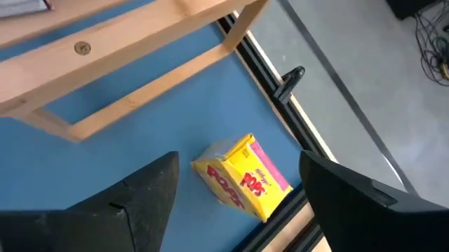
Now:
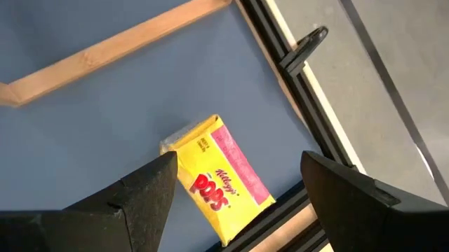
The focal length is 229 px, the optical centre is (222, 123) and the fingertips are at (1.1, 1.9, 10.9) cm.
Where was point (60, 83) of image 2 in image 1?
[112, 121]
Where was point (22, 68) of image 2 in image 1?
[83, 111]
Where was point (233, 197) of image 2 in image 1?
[268, 186]
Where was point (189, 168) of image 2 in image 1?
[237, 169]
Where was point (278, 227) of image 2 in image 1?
[287, 223]
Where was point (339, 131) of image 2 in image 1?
[322, 142]
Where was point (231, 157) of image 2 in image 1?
[263, 160]
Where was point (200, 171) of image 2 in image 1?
[246, 171]
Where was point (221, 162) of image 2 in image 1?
[258, 164]
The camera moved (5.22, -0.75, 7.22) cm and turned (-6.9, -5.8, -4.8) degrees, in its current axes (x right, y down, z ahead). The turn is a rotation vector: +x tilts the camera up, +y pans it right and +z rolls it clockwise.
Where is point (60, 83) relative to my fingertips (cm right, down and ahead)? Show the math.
In image 1: (112, 121)
Lens distortion: small
Without the rotation = (112, 121) rotated by (6.9, 5.8, 4.8) degrees = (140, 86)
Shift in x = 140 - 60 = 80 px
Pixels from centre = 140 - 222 = -82 px
Depth = (focal length × move right - pixels from centre × move ahead) / shift = (229 × 5.22 - (-82) × 7.22) / 80 = (1195.38 - (-592.04)) / 80 = 1787.42 / 80 = 22.3 cm
Right of the camera ≈ -16.0 cm
Down from the camera ≈ -3.9 cm
Offset = (right, down, depth) - fingertips = (-16.0, -3.9, 22.3) - (1.1, 1.9, 10.9) = (-17.1, -5.8, 11.4) cm
If I closed now, would that point be between the fingertips? no
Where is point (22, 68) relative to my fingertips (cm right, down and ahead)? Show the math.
In image 1: (83, 111)
Lens distortion: small
Without the rotation = (83, 111) rotated by (6.9, 5.8, 4.8) degrees = (114, 74)
Shift in x = 114 - 22 = 92 px
Pixels from centre = 114 - 222 = -108 px
Depth = (focal length × move right - pixels from centre × move ahead) / shift = (229 × 5.22 - (-108) × 7.22) / 92 = (1195.38 - (-779.76)) / 92 = 1975.14 / 92 = 21.5 cm
Right of the camera ≈ -19.1 cm
Down from the camera ≈ -5.3 cm
Offset = (right, down, depth) - fingertips = (-19.1, -5.3, 21.5) - (1.1, 1.9, 10.9) = (-20.2, -7.2, 10.6) cm
If I closed now, would that point be between the fingertips? no
